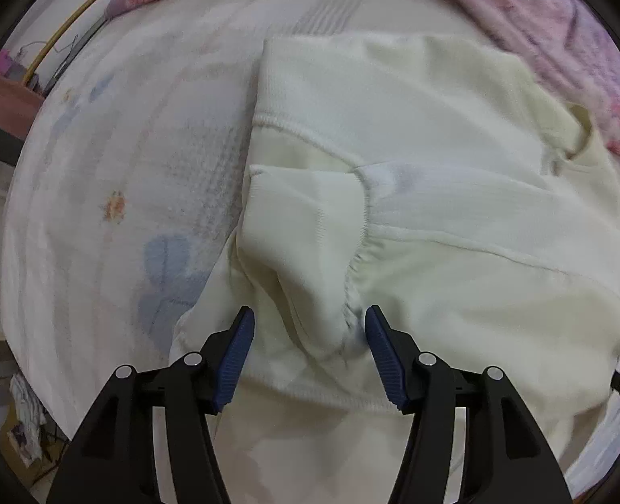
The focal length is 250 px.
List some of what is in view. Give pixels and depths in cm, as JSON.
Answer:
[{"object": "cream-white sweatshirt", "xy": [409, 160], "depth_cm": 13.1}, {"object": "pale sheet", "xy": [108, 184], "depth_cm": 17.8}]

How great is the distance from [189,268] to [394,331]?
0.137 m

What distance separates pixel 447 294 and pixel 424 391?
0.245ft

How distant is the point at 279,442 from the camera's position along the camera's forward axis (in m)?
0.123

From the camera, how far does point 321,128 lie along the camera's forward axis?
130mm

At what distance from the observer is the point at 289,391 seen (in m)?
0.121

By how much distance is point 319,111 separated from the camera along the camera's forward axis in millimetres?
132

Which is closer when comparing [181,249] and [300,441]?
[300,441]

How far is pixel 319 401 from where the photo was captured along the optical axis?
121 mm

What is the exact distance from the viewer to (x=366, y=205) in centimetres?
12.6

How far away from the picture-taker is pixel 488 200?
5.07 inches

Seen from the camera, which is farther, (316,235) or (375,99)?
(375,99)

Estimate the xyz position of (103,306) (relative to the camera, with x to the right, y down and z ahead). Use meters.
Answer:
(-0.192, 0.051, 0.165)

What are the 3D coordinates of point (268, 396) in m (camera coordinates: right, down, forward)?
(-0.024, 0.085, 0.125)

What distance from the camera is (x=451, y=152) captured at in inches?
5.21

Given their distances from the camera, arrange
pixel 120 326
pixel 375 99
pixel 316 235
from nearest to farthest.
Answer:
pixel 316 235, pixel 375 99, pixel 120 326

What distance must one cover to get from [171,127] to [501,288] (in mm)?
285

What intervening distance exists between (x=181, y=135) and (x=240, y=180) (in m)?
0.079
